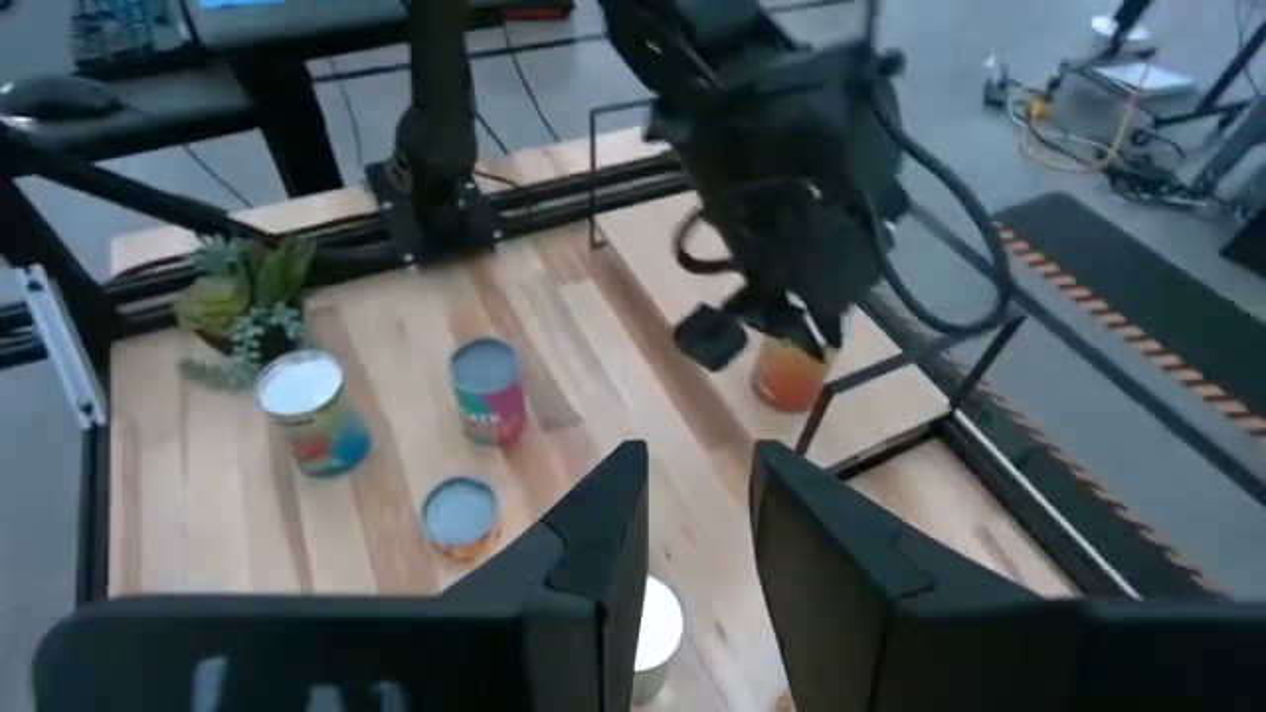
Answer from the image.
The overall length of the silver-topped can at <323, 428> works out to 115 millimeters.
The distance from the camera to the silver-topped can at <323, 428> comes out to 528 millimeters.
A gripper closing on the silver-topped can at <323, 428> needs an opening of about 59 millimeters.
